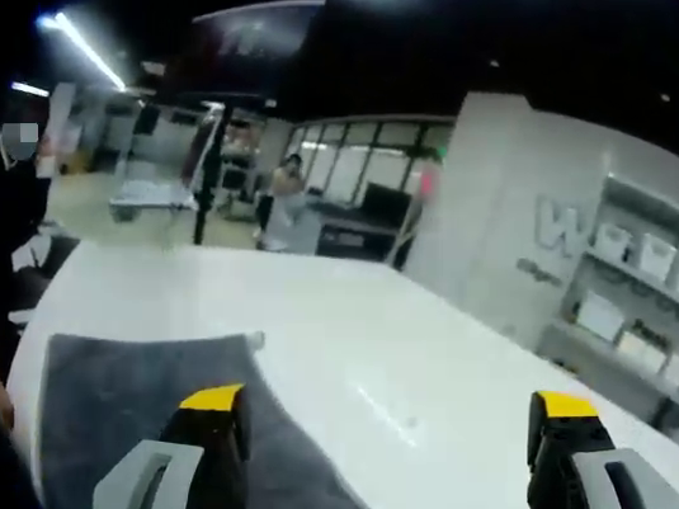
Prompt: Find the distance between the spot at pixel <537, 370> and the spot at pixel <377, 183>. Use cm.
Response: 399.0 cm

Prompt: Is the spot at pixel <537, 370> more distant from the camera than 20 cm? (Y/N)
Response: Y

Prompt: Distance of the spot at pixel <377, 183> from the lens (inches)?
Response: 167.4 in

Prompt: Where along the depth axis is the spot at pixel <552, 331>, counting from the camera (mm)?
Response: 1690 mm

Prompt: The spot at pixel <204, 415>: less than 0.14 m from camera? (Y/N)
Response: Y

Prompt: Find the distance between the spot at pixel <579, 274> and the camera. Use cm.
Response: 161.9 cm

